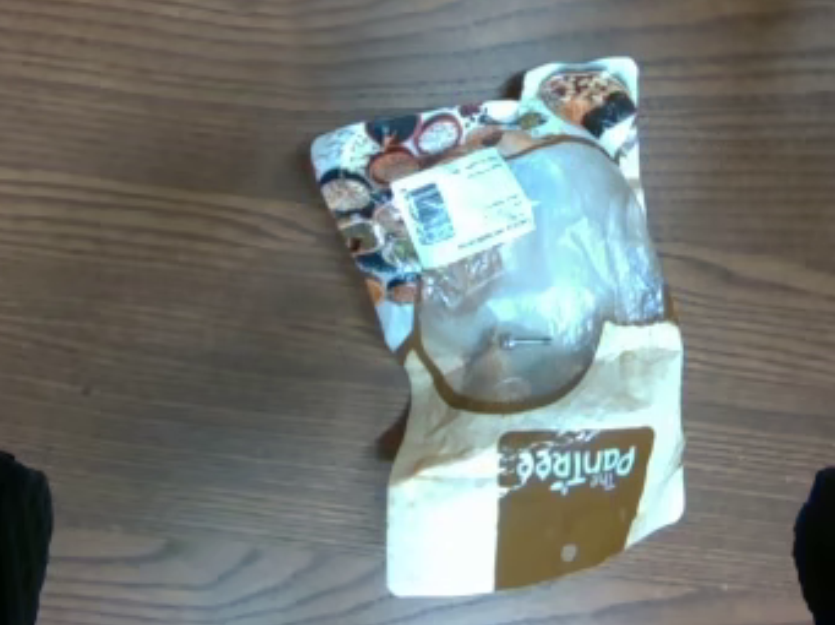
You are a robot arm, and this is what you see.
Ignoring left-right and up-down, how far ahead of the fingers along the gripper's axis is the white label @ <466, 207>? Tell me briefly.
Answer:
That'd be 21.6 cm.
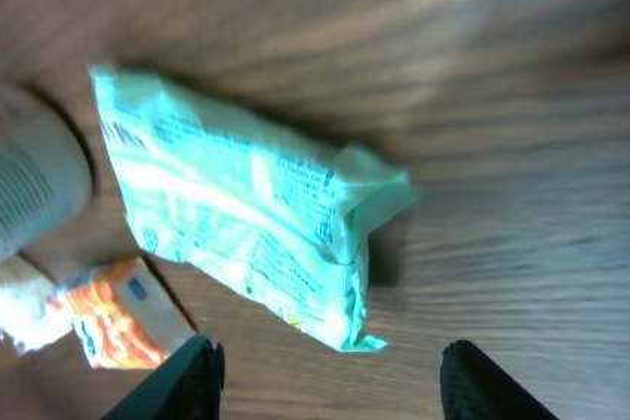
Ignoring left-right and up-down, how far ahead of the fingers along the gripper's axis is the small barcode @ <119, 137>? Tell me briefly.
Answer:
That'd be 8.7 cm.
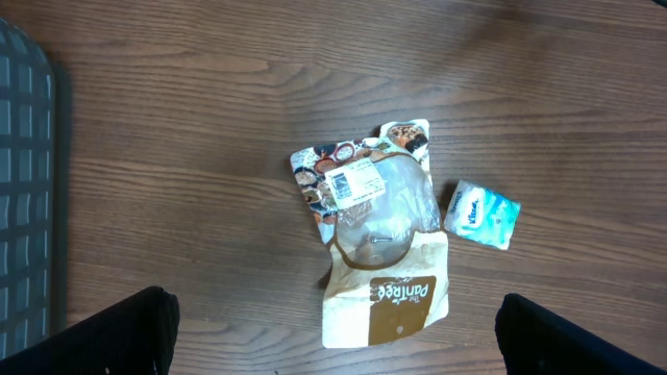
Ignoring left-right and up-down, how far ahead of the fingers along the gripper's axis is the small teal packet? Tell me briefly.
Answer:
That'd be 21.8 cm.
